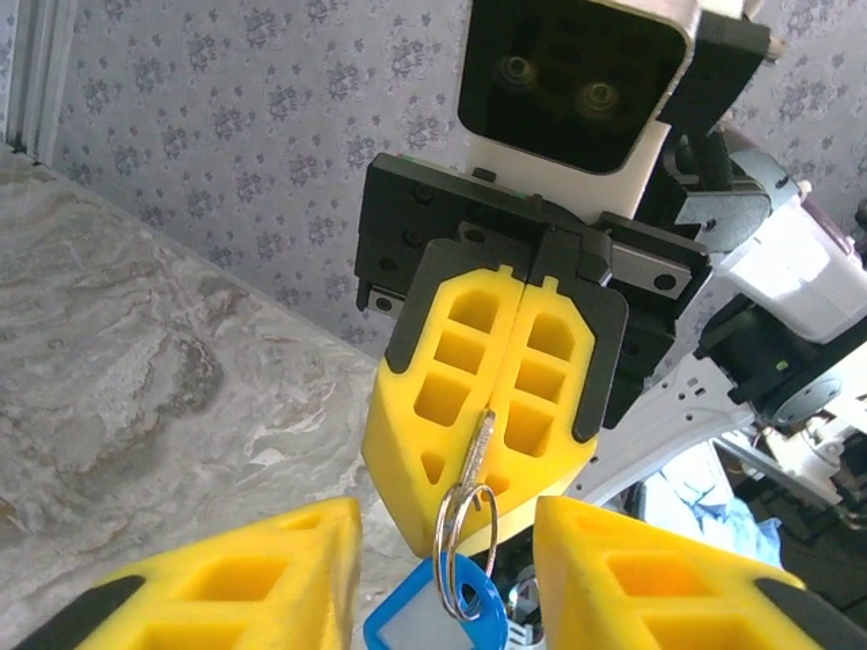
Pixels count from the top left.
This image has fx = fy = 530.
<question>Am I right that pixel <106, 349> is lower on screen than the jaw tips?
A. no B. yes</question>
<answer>A</answer>
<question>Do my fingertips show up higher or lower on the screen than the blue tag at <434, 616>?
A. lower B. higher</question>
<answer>B</answer>
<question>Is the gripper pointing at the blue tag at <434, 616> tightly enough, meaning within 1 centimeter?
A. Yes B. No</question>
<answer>B</answer>
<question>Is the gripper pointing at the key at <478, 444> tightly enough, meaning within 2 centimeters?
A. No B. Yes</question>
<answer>B</answer>
